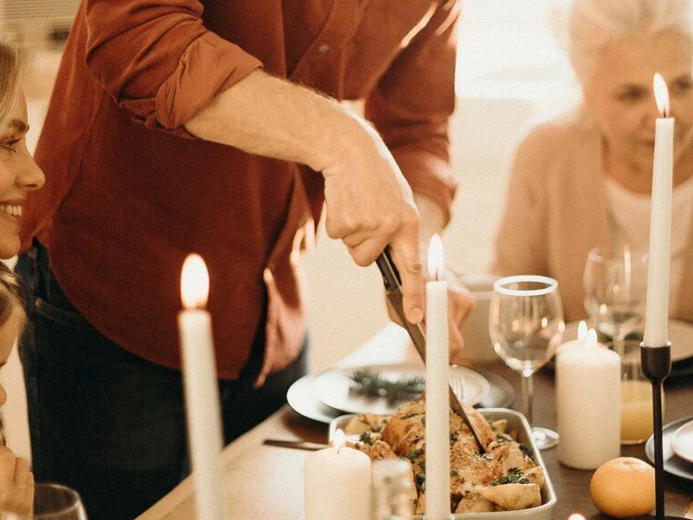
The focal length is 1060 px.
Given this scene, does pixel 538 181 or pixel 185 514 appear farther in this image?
pixel 538 181

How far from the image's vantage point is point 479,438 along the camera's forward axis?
1.11 meters

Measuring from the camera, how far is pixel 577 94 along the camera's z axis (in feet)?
7.65

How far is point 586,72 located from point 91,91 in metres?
1.16

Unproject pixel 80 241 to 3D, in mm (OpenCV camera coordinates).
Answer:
(-374, -26, 1497)

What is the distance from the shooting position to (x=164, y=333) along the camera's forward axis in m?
1.51

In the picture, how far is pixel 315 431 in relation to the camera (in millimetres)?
1383

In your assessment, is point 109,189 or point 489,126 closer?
point 109,189

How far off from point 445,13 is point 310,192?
1.18 ft

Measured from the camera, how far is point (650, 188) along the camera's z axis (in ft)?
7.49

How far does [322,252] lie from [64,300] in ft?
6.46

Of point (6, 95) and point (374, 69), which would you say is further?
point (374, 69)

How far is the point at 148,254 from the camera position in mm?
1509

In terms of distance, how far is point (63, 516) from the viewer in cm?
80

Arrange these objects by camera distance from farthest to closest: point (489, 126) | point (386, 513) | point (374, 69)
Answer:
1. point (489, 126)
2. point (374, 69)
3. point (386, 513)

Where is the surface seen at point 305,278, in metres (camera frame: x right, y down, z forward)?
(-0.13, 0.06, 3.44)

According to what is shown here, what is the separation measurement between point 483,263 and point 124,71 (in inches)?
94.7

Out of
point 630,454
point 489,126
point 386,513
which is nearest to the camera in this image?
point 386,513

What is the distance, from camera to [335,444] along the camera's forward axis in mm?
1007

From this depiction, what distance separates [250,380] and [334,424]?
38cm

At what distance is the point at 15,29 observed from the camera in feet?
10.6

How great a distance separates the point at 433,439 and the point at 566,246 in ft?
5.70

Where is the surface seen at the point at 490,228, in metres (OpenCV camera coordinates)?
(0.47, -0.10, 3.41)
